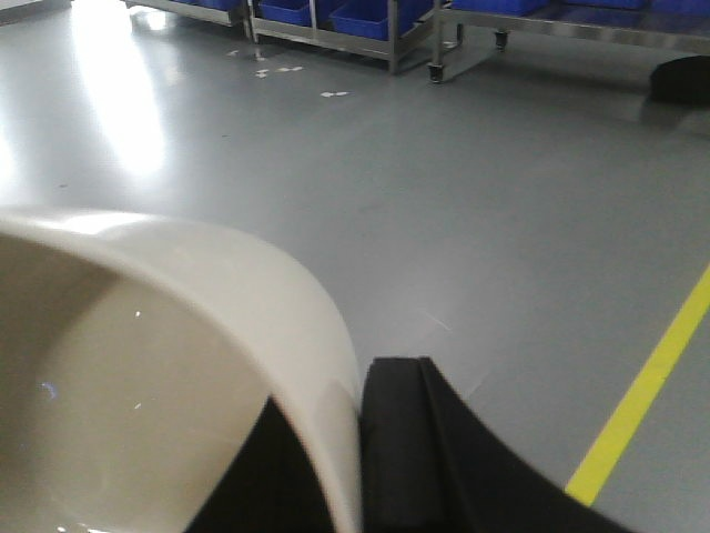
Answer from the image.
Which is farther from the spot the photo was taken from, the spot at pixel <596, 369> or the spot at pixel <376, 192>? Answer in JSON. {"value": "spot at pixel <376, 192>"}
Estimate the distance from the camera to the spot at pixel <521, 490>. I need it in m. Answer in JSON. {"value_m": 0.07}
Along the camera's depth axis, how much farther is the spot at pixel <242, 128> than the spot at pixel <188, 370>? I need it in m. Answer in JSON. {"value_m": 2.56}
If I'm looking through this camera, how far away is the spot at pixel <98, 167>? I need it in m. Answer in JSON. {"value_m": 2.51}
Could you estimate how far the spot at pixel <443, 352> is from the camera? I need it in m. Answer in JSON. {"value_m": 1.42}
